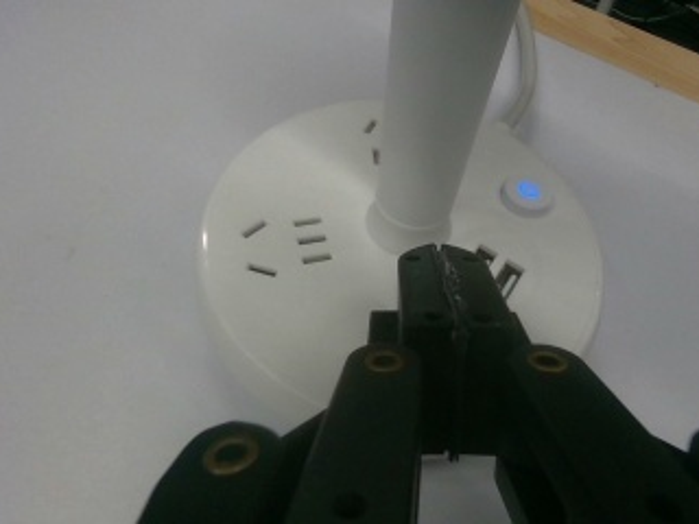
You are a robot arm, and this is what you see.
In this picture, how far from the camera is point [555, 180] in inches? 5.9 inches.
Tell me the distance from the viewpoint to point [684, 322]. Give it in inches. 6.2 inches.
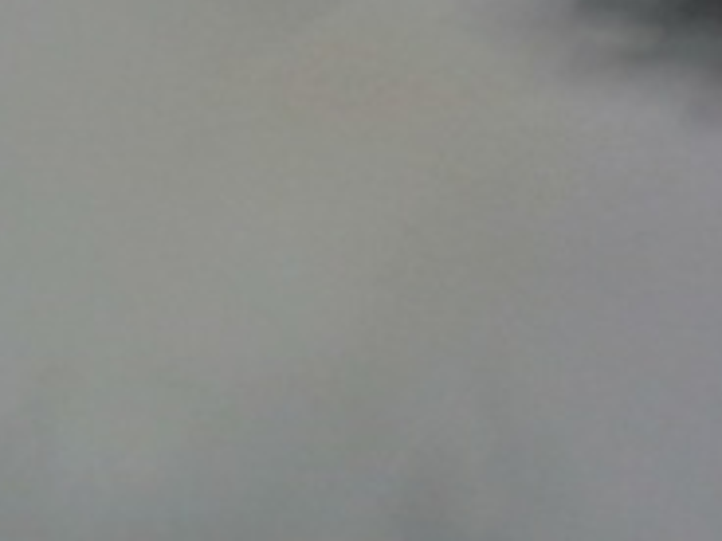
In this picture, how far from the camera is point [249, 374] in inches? 8.1 inches.
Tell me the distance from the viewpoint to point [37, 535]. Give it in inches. 6.5 inches.
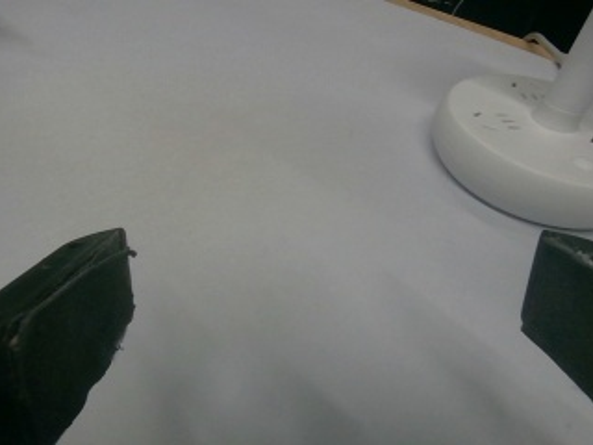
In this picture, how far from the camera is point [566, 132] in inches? 8.3 inches.
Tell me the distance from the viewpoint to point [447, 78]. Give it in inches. 12.5 inches.
